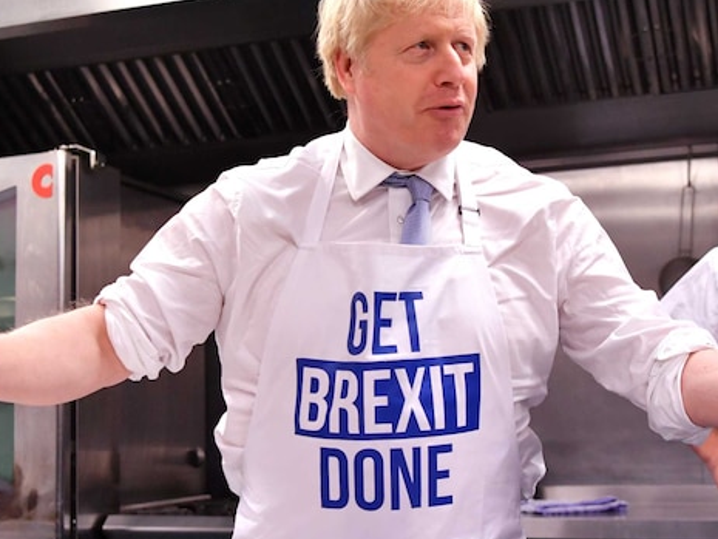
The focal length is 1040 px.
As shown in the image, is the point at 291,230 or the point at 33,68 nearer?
the point at 291,230

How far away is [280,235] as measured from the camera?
1.61m

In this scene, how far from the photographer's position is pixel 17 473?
2.99 m

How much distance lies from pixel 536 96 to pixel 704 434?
1.40m

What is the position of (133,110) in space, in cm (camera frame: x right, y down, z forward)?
(-78, -55, 364)

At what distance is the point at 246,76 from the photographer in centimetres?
340

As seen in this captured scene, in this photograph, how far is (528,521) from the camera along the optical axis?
2.64 metres

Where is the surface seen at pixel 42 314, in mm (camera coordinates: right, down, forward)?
(-895, 126, 3019)

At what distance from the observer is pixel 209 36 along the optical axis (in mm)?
3145

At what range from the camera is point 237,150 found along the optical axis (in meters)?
3.67

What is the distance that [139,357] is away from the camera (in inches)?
60.6

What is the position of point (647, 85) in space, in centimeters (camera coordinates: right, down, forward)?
(87, -56, 309)

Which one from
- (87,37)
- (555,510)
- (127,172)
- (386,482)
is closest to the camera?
(386,482)

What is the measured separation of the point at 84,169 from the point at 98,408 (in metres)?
0.70

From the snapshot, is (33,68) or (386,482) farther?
(33,68)

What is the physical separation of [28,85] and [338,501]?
255cm

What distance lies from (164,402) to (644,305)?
7.20 ft

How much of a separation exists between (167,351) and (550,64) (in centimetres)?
189

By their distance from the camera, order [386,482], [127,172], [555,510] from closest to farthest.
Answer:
[386,482]
[555,510]
[127,172]

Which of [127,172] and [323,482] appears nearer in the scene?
[323,482]

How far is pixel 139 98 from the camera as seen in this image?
357 cm

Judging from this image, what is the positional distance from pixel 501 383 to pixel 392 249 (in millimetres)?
257

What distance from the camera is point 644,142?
3348 millimetres
